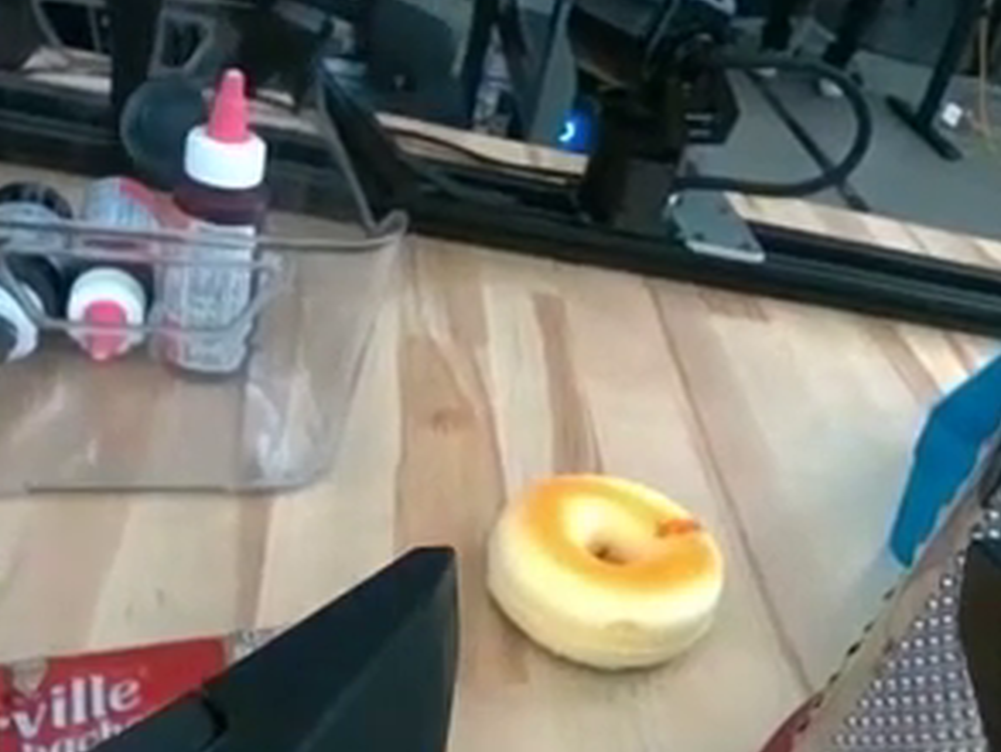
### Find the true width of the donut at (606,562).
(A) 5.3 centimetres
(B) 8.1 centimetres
B

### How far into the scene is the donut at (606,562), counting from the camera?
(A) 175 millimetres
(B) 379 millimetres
B

